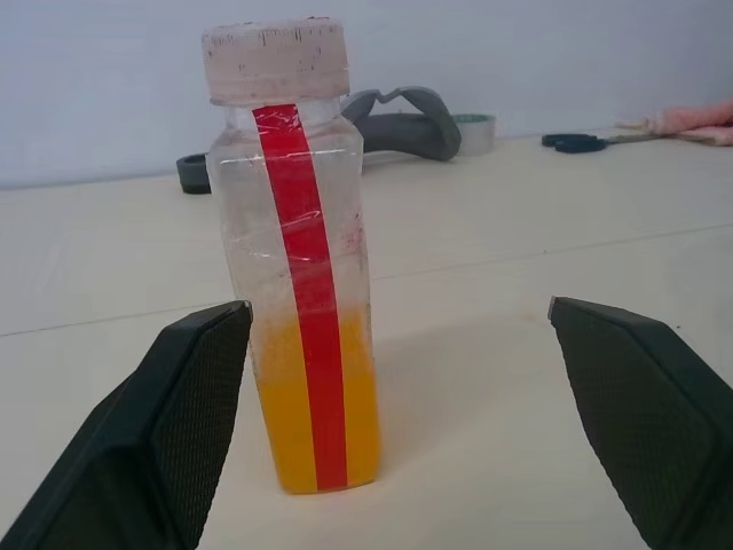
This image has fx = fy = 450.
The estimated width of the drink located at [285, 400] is 40 millimetres.
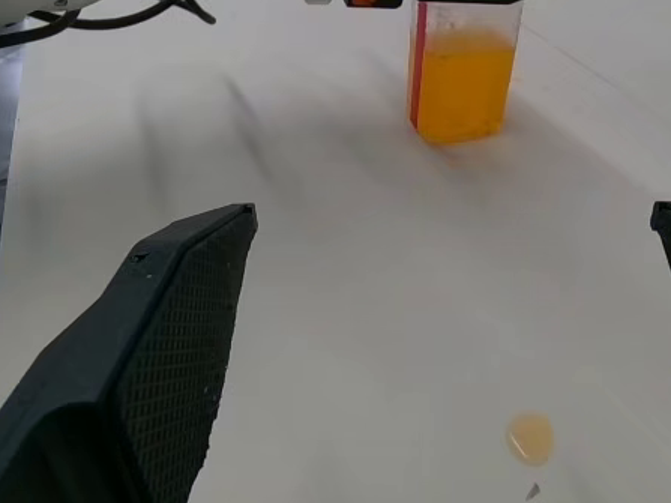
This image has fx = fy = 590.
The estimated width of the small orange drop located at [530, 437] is 15 millimetres.
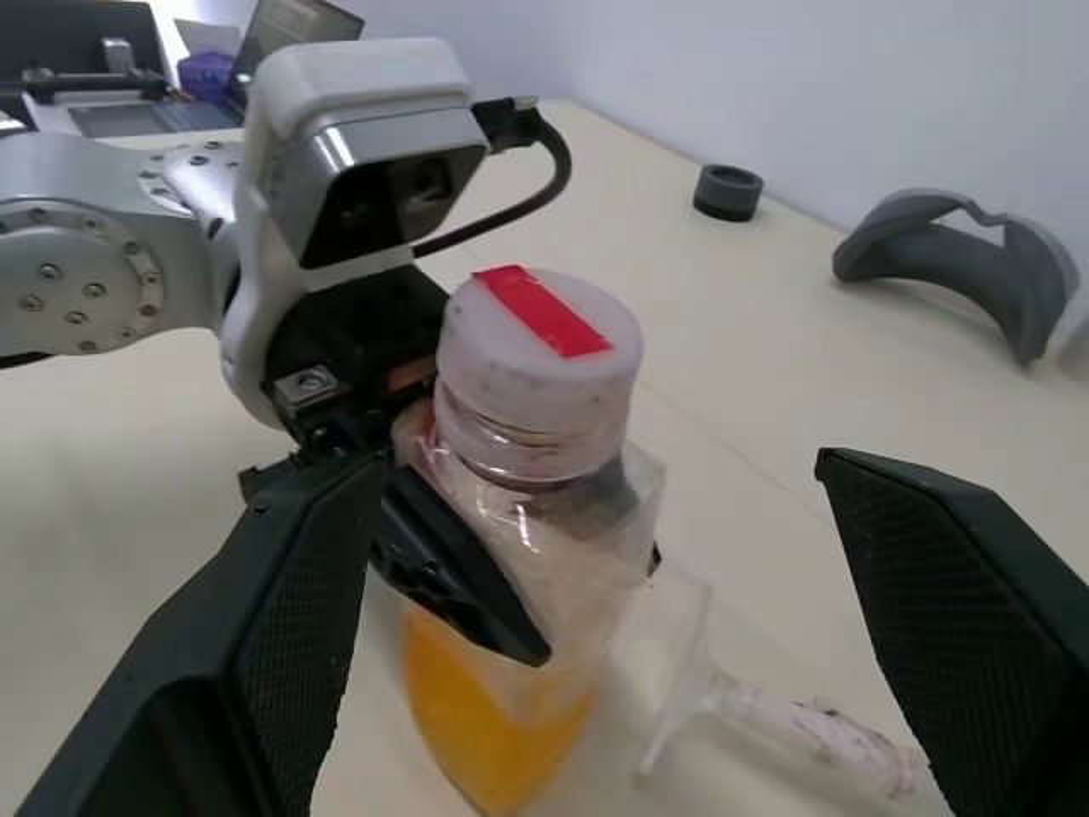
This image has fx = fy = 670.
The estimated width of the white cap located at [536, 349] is 35 millimetres.
